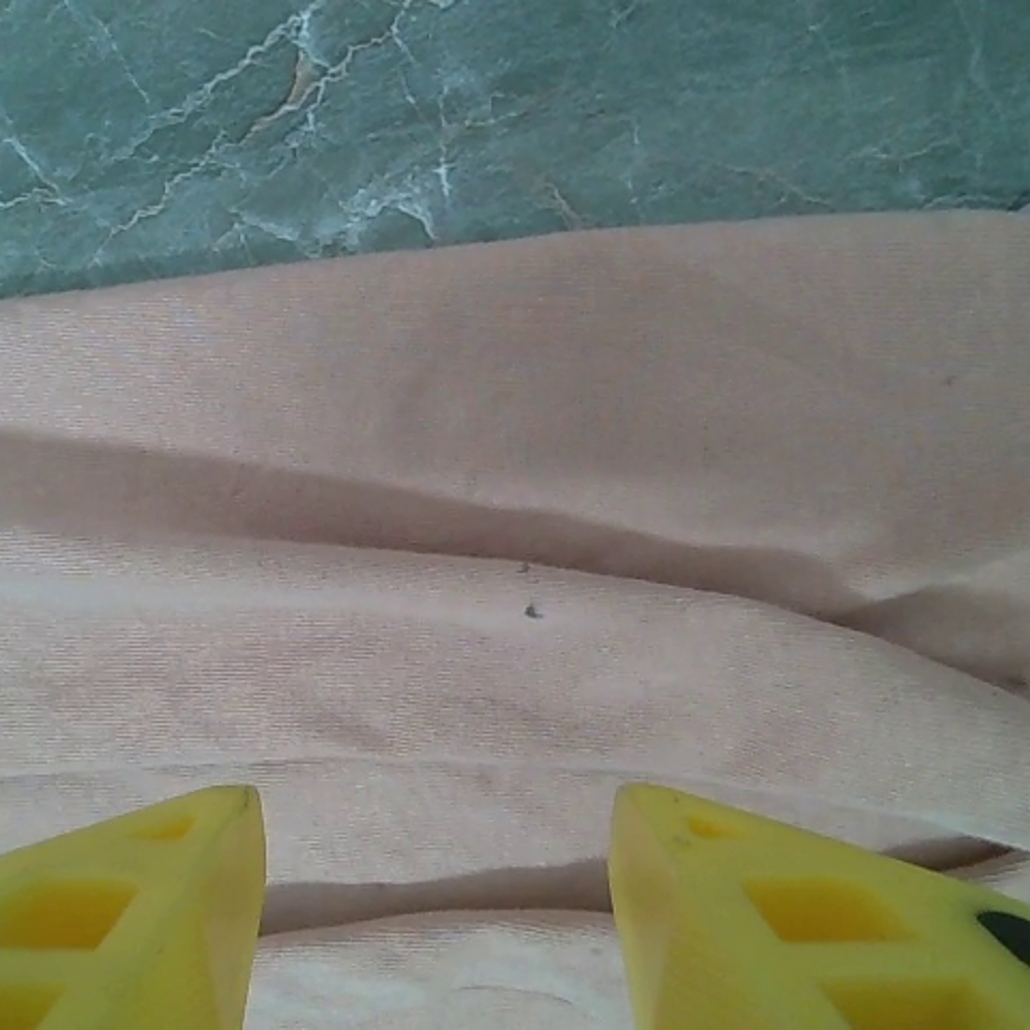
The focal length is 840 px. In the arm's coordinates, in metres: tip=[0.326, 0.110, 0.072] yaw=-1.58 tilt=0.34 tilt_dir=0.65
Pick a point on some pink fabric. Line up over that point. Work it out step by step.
Pink fabric: pixel (440, 546)
Where the gripper would land: (503, 653)
Error right in the image ≈ -0.011 m
Error up in the image ≈ 0.019 m
Image right, in the arm's axes = (cos(yaw), sin(yaw)) = (cos(-1.58), sin(-1.58)) = (-0.009, -1.000)
Image up, in the arm's axes = (-sin(yaw), cos(yaw)) = (1.000, -0.009)
Move = error right × image right + error up × image up = -0.011 × (-0.009, -1.000) + 0.019 × (1.000, -0.009) = (0.019, 0.011) m
Target = tip + move = (0.326, 0.110) + (0.019, 0.011) = (0.345, 0.121) m
Distance to move = √(0.019² + 0.011²) = 0.022 m
Already lined up (within 0.02 m)? 0.022 ≥ 0.02, so no
